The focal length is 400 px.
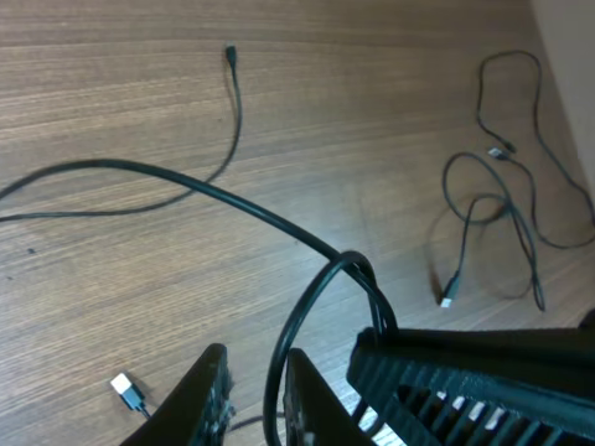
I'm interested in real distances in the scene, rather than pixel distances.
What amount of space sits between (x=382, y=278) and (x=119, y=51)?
367mm

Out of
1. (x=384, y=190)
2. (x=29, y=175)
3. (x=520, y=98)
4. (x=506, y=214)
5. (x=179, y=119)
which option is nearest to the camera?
(x=29, y=175)

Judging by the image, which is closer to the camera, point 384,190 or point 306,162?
point 306,162

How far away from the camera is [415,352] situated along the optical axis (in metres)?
0.125

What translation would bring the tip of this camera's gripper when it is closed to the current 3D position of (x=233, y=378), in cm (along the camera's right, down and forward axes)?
(-5.1, 11.3, 28.1)

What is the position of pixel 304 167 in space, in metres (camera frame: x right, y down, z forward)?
(0.006, -0.061, 0.446)

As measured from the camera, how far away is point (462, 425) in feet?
0.417

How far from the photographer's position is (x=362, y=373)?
13.0 centimetres

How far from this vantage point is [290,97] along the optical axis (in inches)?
17.73

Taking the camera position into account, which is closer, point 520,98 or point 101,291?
point 101,291

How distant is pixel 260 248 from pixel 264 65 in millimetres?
202

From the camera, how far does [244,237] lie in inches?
15.78

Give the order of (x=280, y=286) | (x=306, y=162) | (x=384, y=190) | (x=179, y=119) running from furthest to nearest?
1. (x=384, y=190)
2. (x=306, y=162)
3. (x=280, y=286)
4. (x=179, y=119)

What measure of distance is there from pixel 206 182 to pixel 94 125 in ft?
0.369

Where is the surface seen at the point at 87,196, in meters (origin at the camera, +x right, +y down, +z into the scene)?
(-0.183, -0.023, 0.333)

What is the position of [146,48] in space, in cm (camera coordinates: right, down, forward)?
(-14.6, -16.9, 37.6)

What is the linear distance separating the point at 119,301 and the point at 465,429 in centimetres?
29.2

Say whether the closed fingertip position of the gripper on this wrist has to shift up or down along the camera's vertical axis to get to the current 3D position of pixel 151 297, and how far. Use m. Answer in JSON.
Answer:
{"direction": "down", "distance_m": 0.033}

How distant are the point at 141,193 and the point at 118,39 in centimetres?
15.0

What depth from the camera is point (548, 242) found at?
2.116 ft

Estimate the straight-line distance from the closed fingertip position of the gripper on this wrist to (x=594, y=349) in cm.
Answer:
9.5

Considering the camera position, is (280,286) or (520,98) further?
(520,98)

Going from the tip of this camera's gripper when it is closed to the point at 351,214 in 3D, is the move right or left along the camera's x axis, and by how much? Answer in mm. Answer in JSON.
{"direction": "right", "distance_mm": 70}

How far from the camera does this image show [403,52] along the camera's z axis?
1.796ft

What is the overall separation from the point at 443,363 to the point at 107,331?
29.6cm

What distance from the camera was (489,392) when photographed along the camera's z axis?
0.112 meters

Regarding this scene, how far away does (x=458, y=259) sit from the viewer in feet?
1.785
